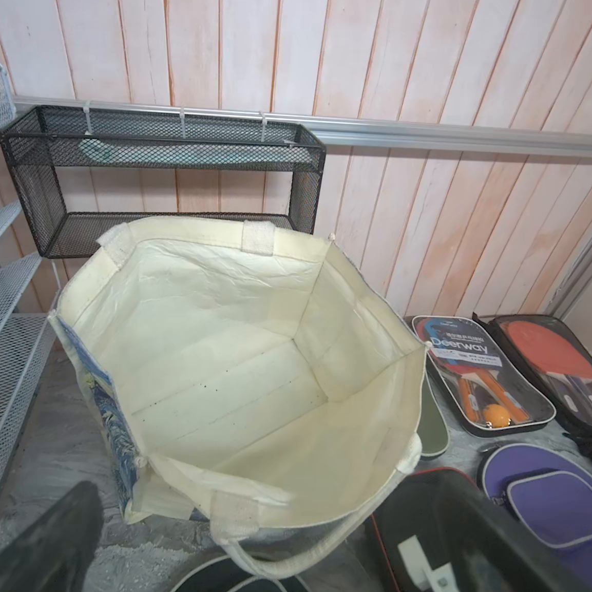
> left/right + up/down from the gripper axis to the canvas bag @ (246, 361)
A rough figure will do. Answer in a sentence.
You'd move 3 centimetres left and 21 centimetres down.
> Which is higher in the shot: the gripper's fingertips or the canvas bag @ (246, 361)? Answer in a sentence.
In the shot, the canvas bag @ (246, 361) appears higher than the gripper's fingertips.
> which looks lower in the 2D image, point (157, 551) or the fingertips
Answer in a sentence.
Point (157, 551) is lower in the 2D image.
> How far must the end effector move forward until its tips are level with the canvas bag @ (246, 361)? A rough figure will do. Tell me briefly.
34 centimetres forward.
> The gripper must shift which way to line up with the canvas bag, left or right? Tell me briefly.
Should be left.
